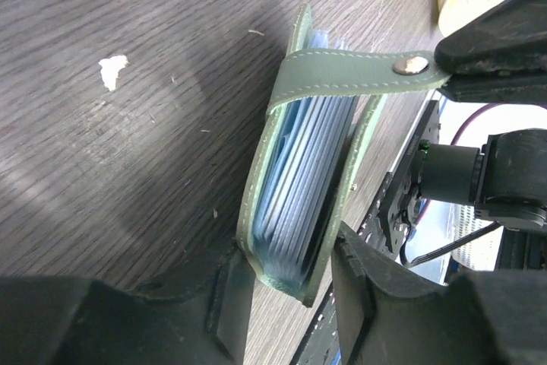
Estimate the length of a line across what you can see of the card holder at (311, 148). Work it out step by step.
True size ≈ 8.3 cm
Edges: (279, 289), (370, 53)
Apparent size = sqrt((370 - 279)^2 + (289 - 53)^2) = 253 px
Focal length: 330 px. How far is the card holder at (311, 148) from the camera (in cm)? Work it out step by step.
Depth = focal length * true size / apparent size = 330 * 8.3 / 253 = 10.8 cm
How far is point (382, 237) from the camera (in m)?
0.32
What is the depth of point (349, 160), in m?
0.12
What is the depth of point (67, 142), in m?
0.08
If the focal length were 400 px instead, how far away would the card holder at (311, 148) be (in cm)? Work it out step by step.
Depth = focal length * true size / apparent size = 400 * 8.3 / 253 = 13.1 cm
